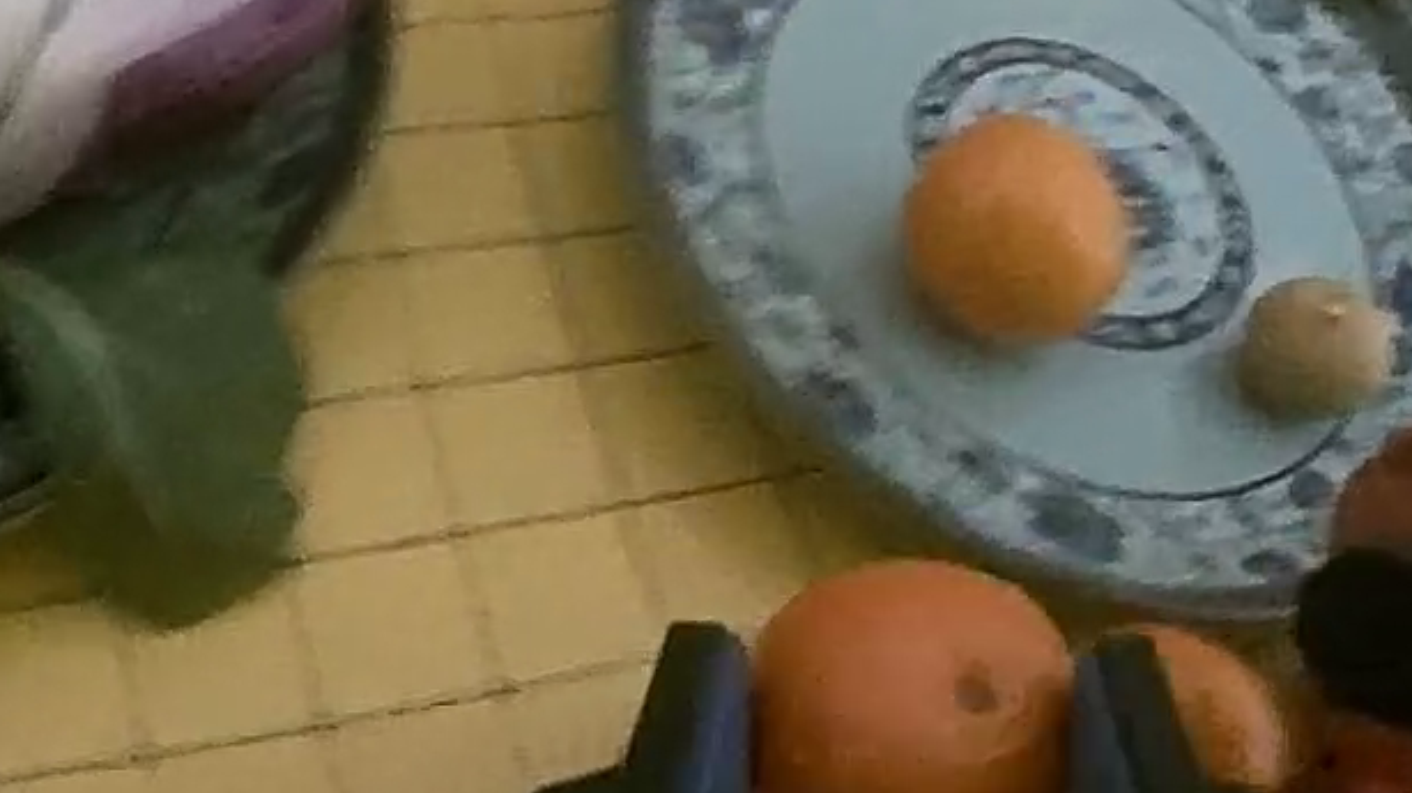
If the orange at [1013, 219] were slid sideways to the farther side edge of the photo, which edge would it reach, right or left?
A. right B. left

B.

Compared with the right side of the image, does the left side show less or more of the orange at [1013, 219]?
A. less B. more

A.

